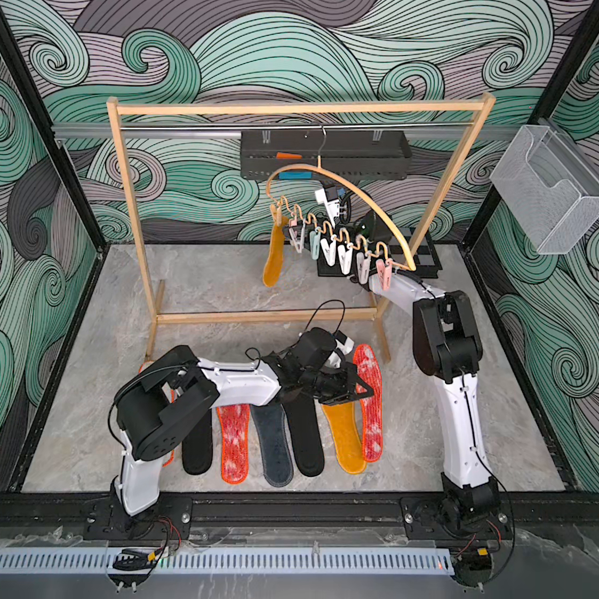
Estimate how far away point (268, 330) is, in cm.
102.6
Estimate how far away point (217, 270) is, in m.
1.174
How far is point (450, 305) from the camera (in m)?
0.665
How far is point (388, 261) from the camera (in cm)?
64.4
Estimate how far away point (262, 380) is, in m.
0.628
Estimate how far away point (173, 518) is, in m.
0.743
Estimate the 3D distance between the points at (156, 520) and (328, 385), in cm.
41.8
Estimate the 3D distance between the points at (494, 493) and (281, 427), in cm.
41.0
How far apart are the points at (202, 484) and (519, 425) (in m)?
0.707
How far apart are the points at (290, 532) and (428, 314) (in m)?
0.488
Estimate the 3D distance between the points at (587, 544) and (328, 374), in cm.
56.2
